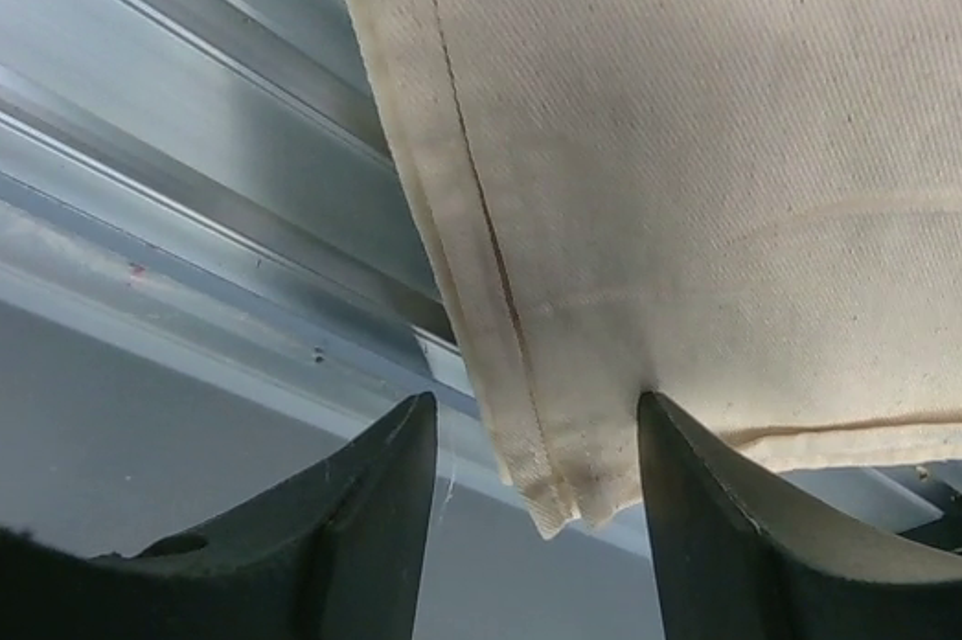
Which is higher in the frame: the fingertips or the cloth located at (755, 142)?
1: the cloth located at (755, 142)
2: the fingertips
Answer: 1
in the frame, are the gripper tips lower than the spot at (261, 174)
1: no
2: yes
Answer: 2
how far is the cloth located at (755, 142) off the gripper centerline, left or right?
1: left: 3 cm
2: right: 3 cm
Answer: 2
